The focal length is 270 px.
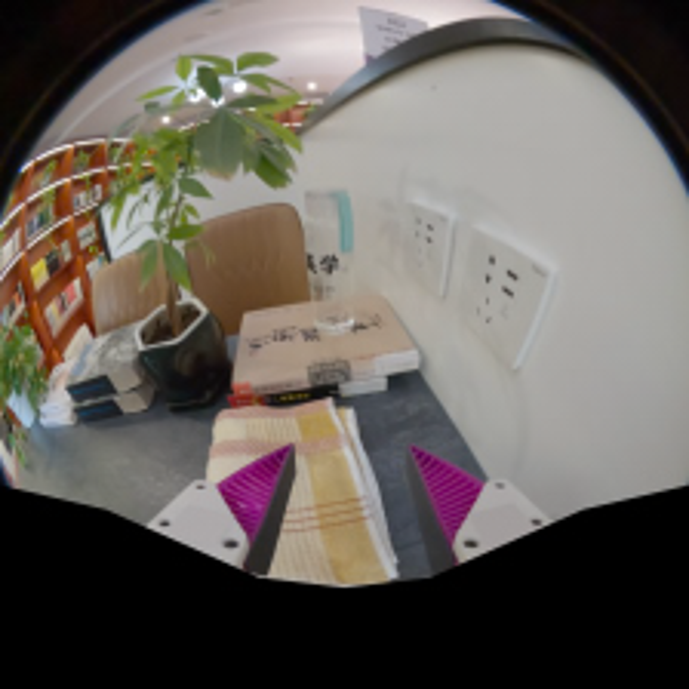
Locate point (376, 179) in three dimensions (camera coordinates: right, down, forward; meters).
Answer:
(0.048, -0.245, 0.348)

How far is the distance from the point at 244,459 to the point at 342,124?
587 millimetres

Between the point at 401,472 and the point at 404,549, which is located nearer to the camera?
the point at 404,549

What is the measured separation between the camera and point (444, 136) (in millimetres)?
183

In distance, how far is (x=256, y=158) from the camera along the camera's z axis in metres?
0.146

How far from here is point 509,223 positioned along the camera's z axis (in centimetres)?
15.7

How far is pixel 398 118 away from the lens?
0.773 ft

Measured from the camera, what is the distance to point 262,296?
0.880m

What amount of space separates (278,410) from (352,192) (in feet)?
1.352

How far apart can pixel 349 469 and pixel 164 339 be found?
0.324 metres

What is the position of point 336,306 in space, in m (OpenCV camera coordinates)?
(-0.010, -0.047, 0.338)

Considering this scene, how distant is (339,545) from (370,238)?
0.439 meters

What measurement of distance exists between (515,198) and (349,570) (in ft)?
0.993

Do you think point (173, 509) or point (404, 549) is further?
point (404, 549)

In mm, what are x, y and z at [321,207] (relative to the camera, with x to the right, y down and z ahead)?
(-26, -149, 269)

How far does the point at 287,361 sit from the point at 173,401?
0.179 m

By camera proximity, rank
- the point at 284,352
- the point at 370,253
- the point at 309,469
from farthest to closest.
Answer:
the point at 370,253
the point at 284,352
the point at 309,469

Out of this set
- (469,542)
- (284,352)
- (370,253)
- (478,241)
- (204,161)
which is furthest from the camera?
(370,253)

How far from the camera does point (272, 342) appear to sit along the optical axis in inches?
14.24

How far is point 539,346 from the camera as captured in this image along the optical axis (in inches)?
6.16

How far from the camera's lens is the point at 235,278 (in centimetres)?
81.8

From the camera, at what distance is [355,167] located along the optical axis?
0.414m

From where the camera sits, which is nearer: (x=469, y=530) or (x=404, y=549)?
(x=469, y=530)
